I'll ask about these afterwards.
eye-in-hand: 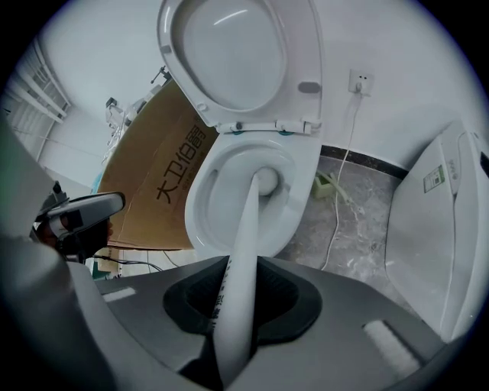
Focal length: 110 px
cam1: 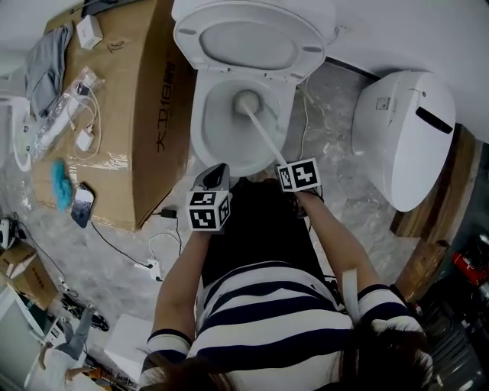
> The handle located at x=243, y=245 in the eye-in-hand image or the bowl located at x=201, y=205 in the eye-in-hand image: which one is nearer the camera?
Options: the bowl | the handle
the handle
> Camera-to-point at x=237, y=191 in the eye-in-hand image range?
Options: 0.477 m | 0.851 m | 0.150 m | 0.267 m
0.477 m
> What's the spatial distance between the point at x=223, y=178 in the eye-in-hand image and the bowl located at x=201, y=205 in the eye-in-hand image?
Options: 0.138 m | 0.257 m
0.138 m
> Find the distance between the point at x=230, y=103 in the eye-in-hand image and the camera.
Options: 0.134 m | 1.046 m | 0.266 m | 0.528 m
0.266 m
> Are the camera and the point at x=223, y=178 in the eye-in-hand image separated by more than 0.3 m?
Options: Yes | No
Yes
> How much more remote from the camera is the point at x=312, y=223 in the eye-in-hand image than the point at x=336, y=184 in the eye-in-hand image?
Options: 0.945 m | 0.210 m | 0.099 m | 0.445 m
0.099 m
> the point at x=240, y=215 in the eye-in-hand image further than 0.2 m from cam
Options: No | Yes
Yes
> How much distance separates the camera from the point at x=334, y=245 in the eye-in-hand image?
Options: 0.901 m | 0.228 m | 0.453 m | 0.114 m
0.453 m
